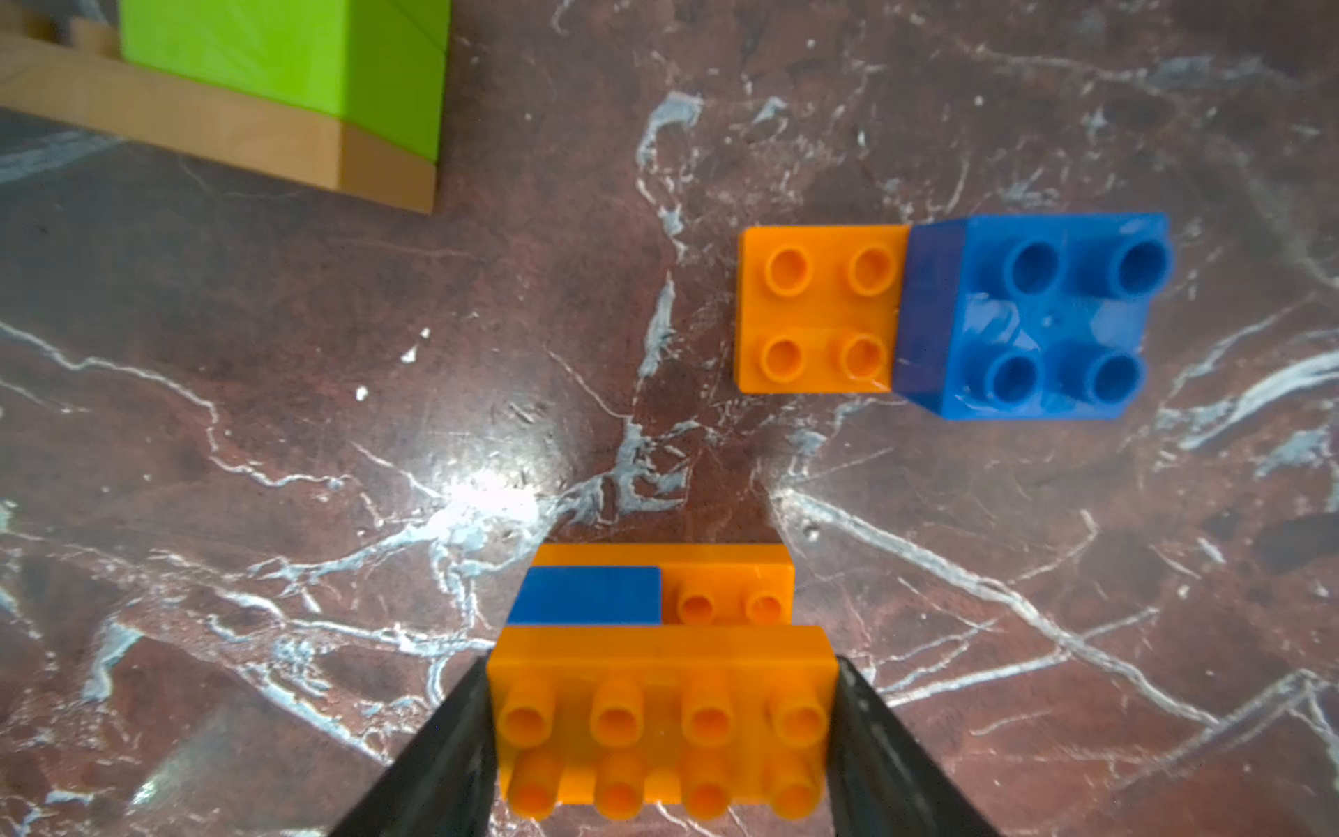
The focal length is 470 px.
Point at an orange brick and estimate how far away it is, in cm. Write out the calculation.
Location: (820, 277)
Opposite edges: (738, 309), (897, 309)
Span in pixels = 897 − 738 = 159 px
Actual span ≈ 3.3 cm
Distance = focal length × actual span ÷ span in pixels = 470 × 3.3 ÷ 159 = 9.8 cm
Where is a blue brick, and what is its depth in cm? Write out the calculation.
Location: (1025, 291)
Opposite edges: (1031, 216), (1033, 419)
Span in pixels = √((1033 − 1031)² + (419 − 216)²) = 203 px
Actual span ≈ 3.1 cm
Distance = focal length × actual span ÷ span in pixels = 470 × 3.1 ÷ 203 = 7.2 cm
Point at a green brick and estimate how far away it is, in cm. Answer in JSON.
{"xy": [346, 59], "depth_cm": 6.8}
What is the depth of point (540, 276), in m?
0.105
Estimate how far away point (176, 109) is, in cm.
6.9
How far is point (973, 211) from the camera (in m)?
0.101
